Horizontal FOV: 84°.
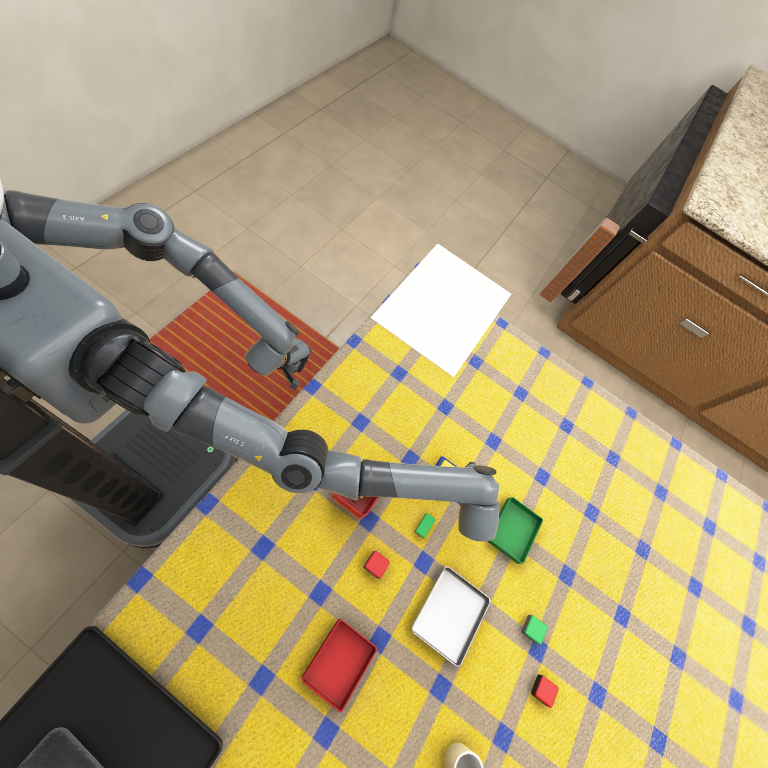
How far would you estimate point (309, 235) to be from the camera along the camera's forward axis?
90.47 inches

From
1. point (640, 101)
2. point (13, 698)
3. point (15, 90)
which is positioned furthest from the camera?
point (640, 101)

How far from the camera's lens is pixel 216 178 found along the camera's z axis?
232.6cm

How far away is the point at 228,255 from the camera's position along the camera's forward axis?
213.4cm

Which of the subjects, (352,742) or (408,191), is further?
(408,191)

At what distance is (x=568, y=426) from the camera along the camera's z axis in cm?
123.3

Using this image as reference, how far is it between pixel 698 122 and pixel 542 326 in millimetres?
1237

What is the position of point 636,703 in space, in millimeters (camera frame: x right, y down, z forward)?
(577, 730, 962)

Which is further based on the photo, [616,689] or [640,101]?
[640,101]

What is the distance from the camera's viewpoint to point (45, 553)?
1468mm

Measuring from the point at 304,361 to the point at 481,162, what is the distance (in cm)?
240.9

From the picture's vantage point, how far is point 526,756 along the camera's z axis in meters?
0.875

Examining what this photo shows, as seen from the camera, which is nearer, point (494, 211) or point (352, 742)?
point (352, 742)

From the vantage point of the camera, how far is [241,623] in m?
0.866

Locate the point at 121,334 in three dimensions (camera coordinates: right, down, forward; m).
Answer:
(-0.410, -0.077, 0.657)

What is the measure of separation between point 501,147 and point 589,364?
173.1cm

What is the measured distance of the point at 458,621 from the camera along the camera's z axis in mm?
950

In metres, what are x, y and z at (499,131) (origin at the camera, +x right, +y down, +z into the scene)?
(0.842, -1.840, 3.068)

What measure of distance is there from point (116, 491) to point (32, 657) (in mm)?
767

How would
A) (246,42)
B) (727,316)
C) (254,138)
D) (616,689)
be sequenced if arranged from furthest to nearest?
(254,138)
(246,42)
(727,316)
(616,689)

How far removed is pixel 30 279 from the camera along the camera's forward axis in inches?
25.00

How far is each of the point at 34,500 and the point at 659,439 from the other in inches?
84.03

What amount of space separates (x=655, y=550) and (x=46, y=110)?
8.611ft
